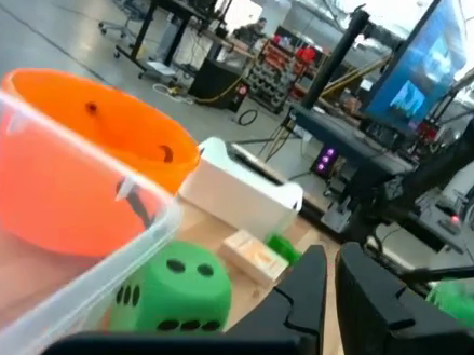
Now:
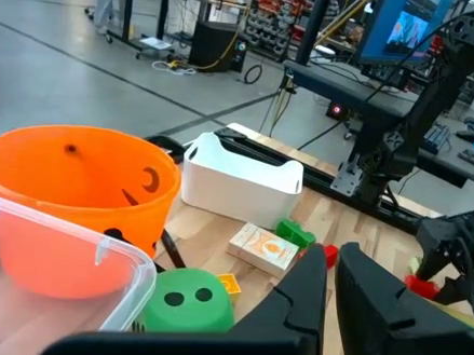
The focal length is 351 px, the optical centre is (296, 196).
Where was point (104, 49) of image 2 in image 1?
[109, 61]
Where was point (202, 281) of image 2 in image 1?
[205, 257]
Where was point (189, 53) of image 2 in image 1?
[191, 84]
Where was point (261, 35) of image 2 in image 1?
[262, 84]
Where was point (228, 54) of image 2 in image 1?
[228, 93]
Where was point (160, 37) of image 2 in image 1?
[167, 63]
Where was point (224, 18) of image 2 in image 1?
[231, 61]
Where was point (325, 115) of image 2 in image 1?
[309, 170]
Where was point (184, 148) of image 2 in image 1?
hidden
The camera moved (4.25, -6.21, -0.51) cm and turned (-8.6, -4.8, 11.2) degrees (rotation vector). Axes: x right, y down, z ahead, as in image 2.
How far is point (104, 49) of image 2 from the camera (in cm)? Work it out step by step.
Match in image 1: (109, 61)
Lens distortion: small
With the camera's turn undone = (109, 61) rotated by (8.6, 4.8, -11.2) degrees = (107, 43)
Shift in y = 43 - 49 = -6 px, too small to triangulate
Depth ≈ 414.1 cm
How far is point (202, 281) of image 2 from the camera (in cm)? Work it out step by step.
Match in image 1: (205, 257)
Lens distortion: small
With the camera's turn undone = (205, 257) rotated by (8.6, 4.8, -11.2) degrees = (245, 217)
Shift in y = 217 - 281 = -64 px
Pixels from centre = 217 - 196 = 21 px
Depth = (focal length * move down - pixels from centre * move ahead) / shift = (351 * (-6.21) - 21 * (-0.51)) / (-64) = (-2179.71 - (-10.71)) / (-64) = -2169 / (-64) = 33.9 cm
